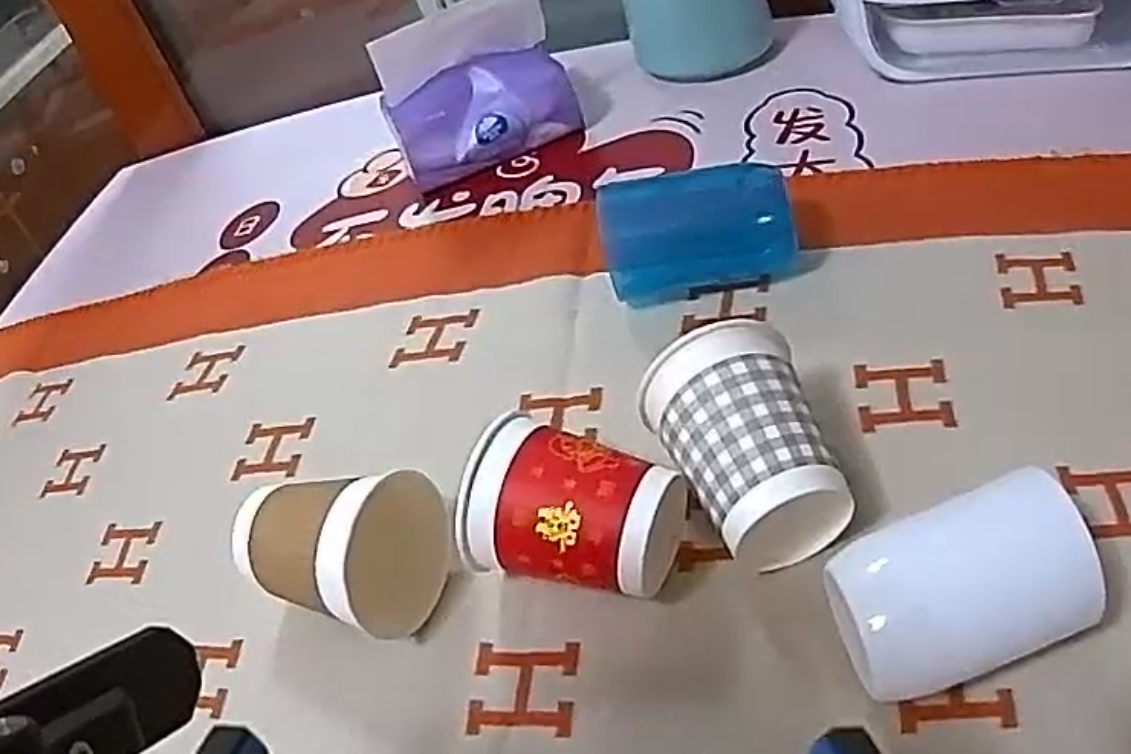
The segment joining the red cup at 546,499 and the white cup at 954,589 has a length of 158 mm.
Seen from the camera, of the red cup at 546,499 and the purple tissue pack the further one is the purple tissue pack.
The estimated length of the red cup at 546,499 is 88 mm.
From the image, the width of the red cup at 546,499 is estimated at 57 mm.
